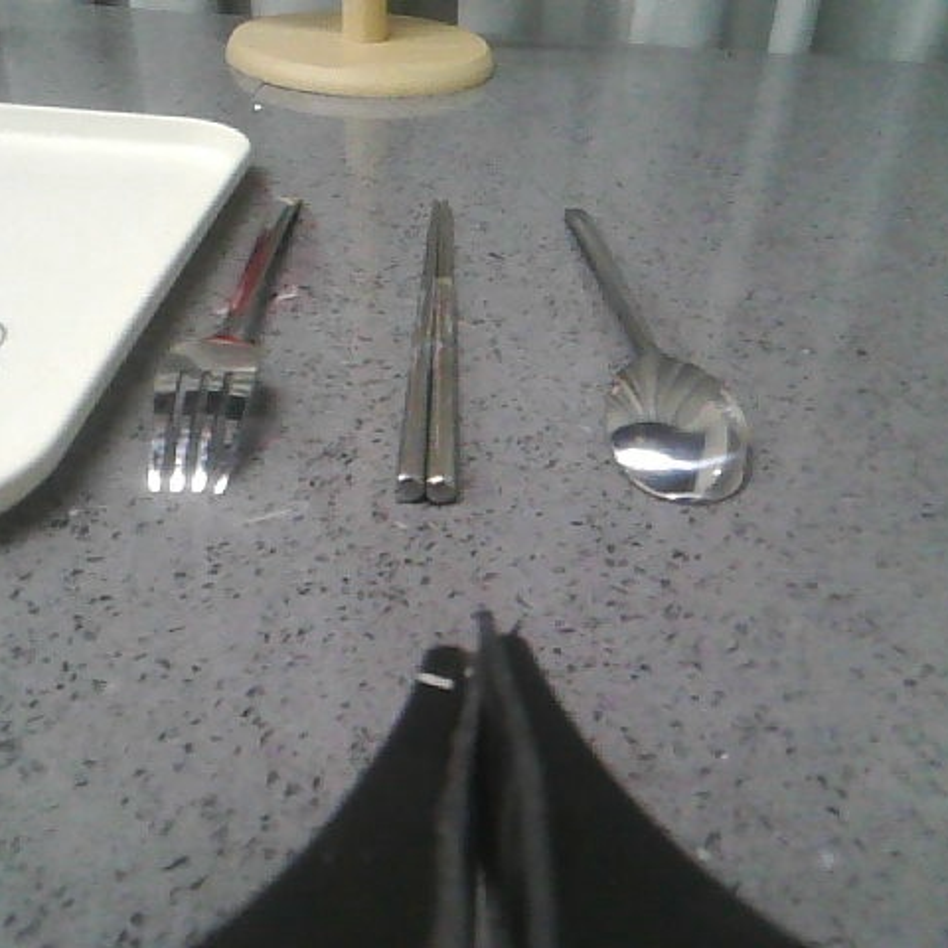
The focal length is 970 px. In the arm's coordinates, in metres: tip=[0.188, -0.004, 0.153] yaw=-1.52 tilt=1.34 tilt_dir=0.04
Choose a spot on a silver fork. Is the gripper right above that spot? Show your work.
Silver fork: pixel (220, 376)
Spot straight below the gripper: (485, 941)
Gap right in the picture: about -0.064 m
Gap up in the picture: about 0.133 m
Picture right, in the arm's axes = (cos(yaw), sin(yaw)) = (cos(-1.52), sin(-1.52)) = (0.051, -0.999)
Picture up, in the arm's axes = (-sin(yaw), cos(yaw)) = (0.999, 0.051)
Move = gap right * picture right + gap up * picture up = -0.064 * (0.051, -0.999) + 0.133 * (0.999, 0.051) = (0.130, 0.071) m
Target = tip + move = (0.188, -0.004) + (0.130, 0.071) = (0.318, 0.067) m
Distance to move = sqrt(0.130^2 + 0.071^2) = 0.148 m
Lined up (within 0.02 m)? 0.148 >= 0.02, so no
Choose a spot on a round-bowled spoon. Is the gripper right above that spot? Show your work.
Round-bowled spoon: pixel (660, 386)
Spot straight below the gripper: (485, 941)
Gap right in the picture: about 0.050 m
Gap up in the picture: about 0.148 m
Picture right, in the arm's axes = (cos(yaw), sin(yaw)) = (cos(-1.52), sin(-1.52)) = (0.051, -0.999)
Picture up, in the arm's axes = (-sin(yaw), cos(yaw)) = (0.999, 0.051)
Move = gap right * picture right + gap up * picture up = 0.050 * (0.051, -0.999) + 0.148 * (0.999, 0.051) = (0.150, -0.042) m
Target = tip + move = (0.188, -0.004) + (0.150, -0.042) = (0.338, -0.046) m
Distance to move = sqrt(0.150^2 + (-0.042)^2) = 0.156 m
Lined up (within 0.02 m)? 0.156 >= 0.02, so no
